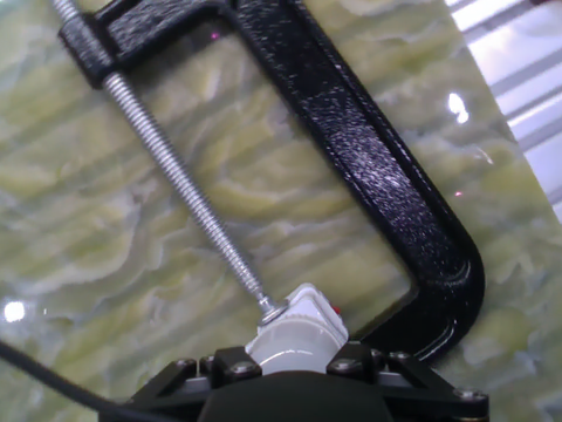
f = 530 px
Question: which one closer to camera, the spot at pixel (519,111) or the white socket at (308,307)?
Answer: The white socket at (308,307).

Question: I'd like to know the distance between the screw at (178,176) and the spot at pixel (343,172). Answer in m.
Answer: About 0.099 meters apart.

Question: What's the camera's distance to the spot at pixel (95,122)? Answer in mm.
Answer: 347 millimeters or so.

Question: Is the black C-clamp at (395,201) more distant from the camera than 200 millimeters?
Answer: yes

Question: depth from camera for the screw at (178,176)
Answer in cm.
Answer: That's 31.3 centimeters.

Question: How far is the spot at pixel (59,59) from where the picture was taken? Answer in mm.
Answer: I'd estimate 346 millimeters.

